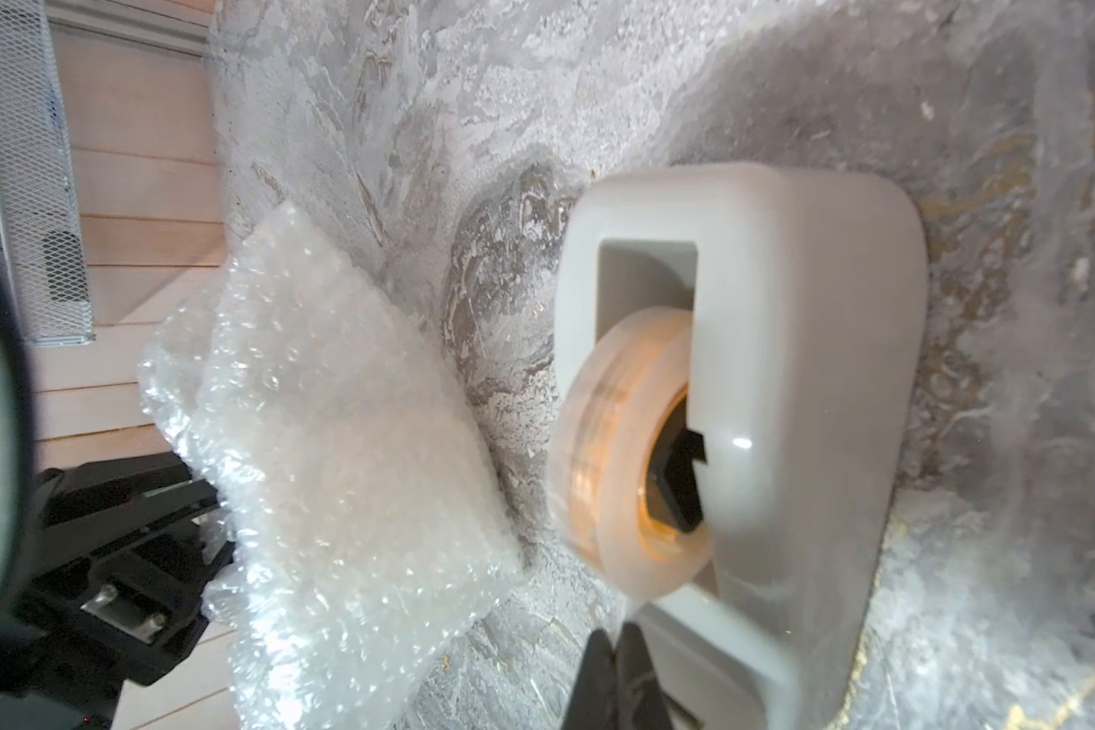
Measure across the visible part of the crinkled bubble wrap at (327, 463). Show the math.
Actual size ~ 17.6 cm
Edges: (256, 229), (402, 709)
Size in the image = sqrt((402 - 256)**2 + (709 - 229)**2) = 502 px
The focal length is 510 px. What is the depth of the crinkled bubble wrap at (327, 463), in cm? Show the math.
Distance = focal length * actual size / size in the image = 510 * 17.6 / 502 = 17.9 cm
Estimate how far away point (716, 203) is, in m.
0.075
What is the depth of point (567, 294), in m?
0.102
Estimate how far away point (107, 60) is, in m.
0.592
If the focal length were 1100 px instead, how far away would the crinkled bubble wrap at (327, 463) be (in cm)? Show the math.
Distance = focal length * actual size / size in the image = 1100 * 17.6 / 502 = 38.6 cm
